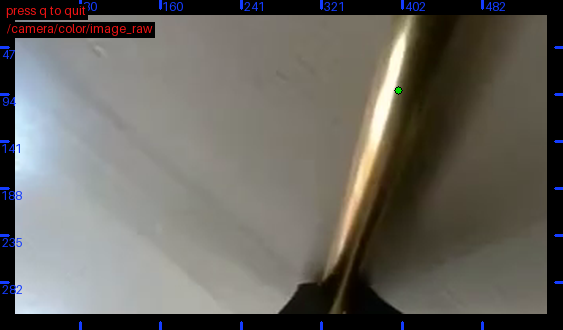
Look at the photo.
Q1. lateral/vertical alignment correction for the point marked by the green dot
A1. 0.4 centimeters to the right, then 4.8 centimeters up

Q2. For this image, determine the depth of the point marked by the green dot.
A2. Approx. 6.6 centimeters

